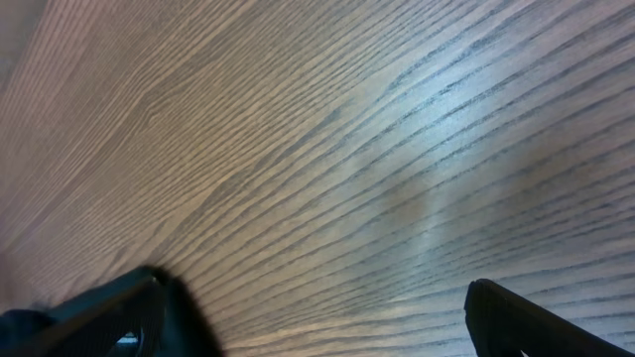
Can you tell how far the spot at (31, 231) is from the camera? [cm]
41.2 cm.
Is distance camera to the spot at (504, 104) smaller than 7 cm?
No.
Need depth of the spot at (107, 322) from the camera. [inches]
2.8 in.
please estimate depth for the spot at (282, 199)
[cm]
22.5 cm.
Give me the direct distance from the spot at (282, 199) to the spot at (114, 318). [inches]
6.1 in.
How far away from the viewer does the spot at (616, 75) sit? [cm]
13.6 cm.
